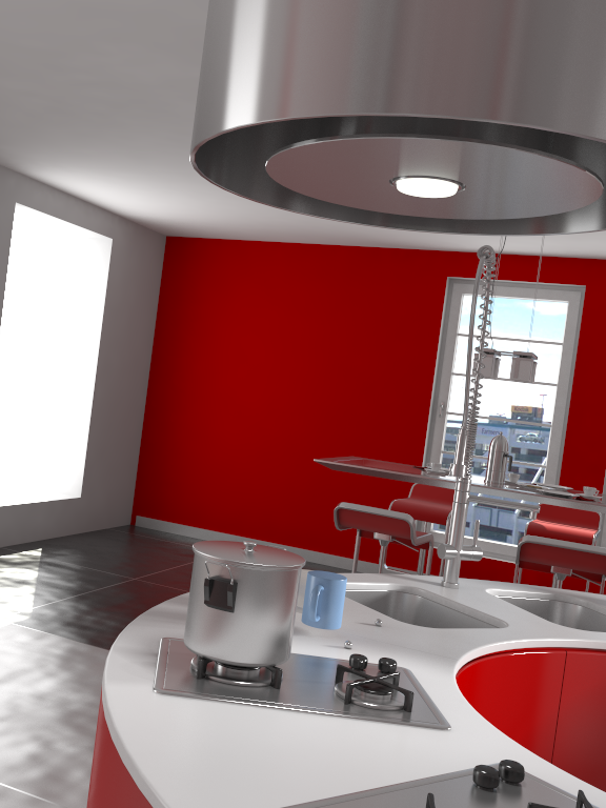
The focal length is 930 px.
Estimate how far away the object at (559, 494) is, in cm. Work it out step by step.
Opposite edges: (539, 493), (579, 493)
Physical size ≈ 20.8 cm
Apparent size = 579 - 539 = 40 px
Distance = focal length * physical size / apparent size = 930 * 20.8 / 40 = 483.6 cm
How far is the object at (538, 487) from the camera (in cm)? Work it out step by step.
Opposite edges: (515, 486), (556, 489)
Physical size ≈ 22.7 cm
Apparent size = sqrt((556 - 515)^2 + (489 - 486)^2) = 41 px
Distance = focal length * physical size / apparent size = 930 * 22.7 / 41 = 514.9 cm
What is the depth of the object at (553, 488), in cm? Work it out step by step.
Opposite edges: (535, 487), (574, 491)
Physical size ≈ 22.6 cm
Apparent size = sqrt((574 - 535)^2 + (491 - 487)^2) = 39 px
Distance = focal length * physical size / apparent size = 930 * 22.6 / 39 = 538.9 cm
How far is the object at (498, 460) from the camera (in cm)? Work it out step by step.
Opposite edges: (503, 434), (495, 487)
Physical size ≈ 29.8 cm
Apparent size = sqrt((503 - 495)^2 + (487 - 434)^2) = 54 px
Distance = focal length * physical size / apparent size = 930 * 29.8 / 54 = 513.2 cm
